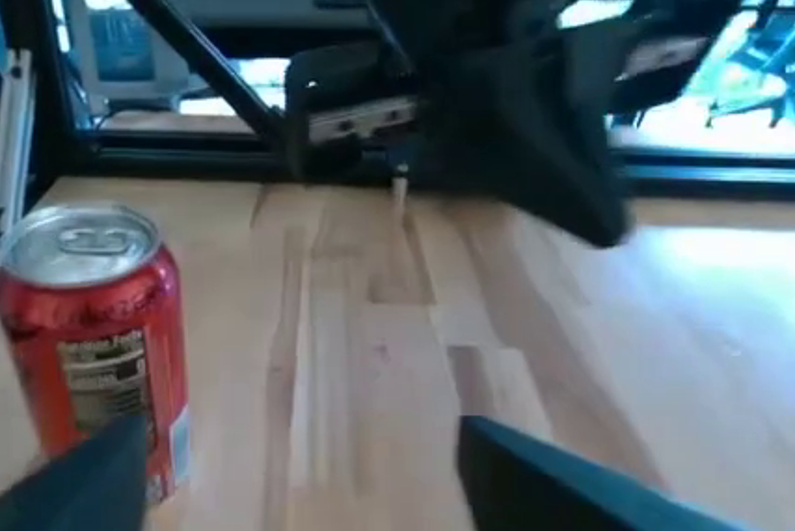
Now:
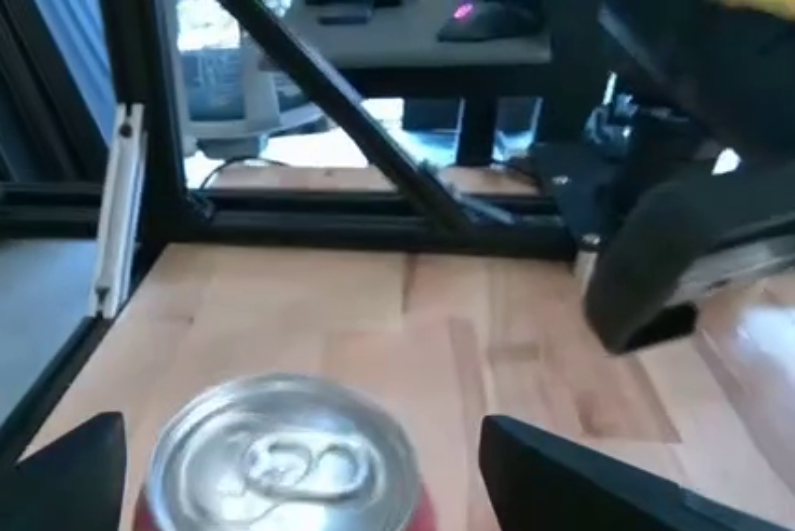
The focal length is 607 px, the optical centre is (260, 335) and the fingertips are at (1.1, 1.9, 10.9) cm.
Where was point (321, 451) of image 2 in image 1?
[106, 235]
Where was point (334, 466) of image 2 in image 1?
[113, 241]
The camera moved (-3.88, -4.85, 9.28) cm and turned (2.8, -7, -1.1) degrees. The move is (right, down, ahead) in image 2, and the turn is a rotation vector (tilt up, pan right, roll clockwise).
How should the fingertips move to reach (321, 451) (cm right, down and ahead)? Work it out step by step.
Match in image 1: (106, 235)
Lens distortion: small
With the camera's turn undone = (106, 235) rotated by (-2.8, 7, 1.1) degrees = (185, 265)
Parallax in y = 265 − 451 = -186 px
Pixels from centre = 265 − 335 = -70 px
Depth = (focal length × move down − pixels from centre × move ahead) / parallax = (607 × (-4.85) − (-70) × 9.28) / (-186) = (-2943.95 − (-649.6)) / (-186) = -2294.35 / (-186) = 12.3 cm
Right of the camera = (x − centre x) × depth / focal length = (321 − 260) × 12.3 / 607 = 1.2 cm
Down from the camera = (y − centre y) × depth / focal length = (451 − 335) × 12.3 / 607 = 2.4 cm
From the fingertips = (right, down, depth) − fingertips = (1.2, 2.4, 12.3) − (1.1, 1.9, 10.9) = (0.1, 0.5, 1.4) cm
Would the fingertips close on that exact spot? maybe
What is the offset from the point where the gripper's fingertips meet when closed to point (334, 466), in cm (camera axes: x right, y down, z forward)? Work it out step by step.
Match in image 1: (113, 241)
Lens distortion: small
With the camera's turn undone = (113, 241) rotated by (-2.8, 7, 1.1) degrees = (192, 271)
Parallax in y = 271 − 466 = -195 px
Pixels from centre = 271 − 335 = -64 px
Depth = (focal length × move down − pixels from centre × move ahead) / parallax = (607 × (-4.85) − (-64) × 9.28) / (-195) = (-2943.95 − (-593.92)) / (-195) = -2350.03 / (-195) = 12.1 cm
Right of the camera = (x − centre x) × depth / focal length = (334 − 260) × 12.1 / 607 = 1.5 cm
Down from the camera = (y − centre y) × depth / focal length = (466 − 335) × 12.1 / 607 = 2.6 cm
From the fingertips = (right, down, depth) − fingertips = (1.5, 2.6, 12.1) − (1.1, 1.9, 10.9) = (0.4, 0.7, 1.2) cm
Would the fingertips close on that exact spot? maybe
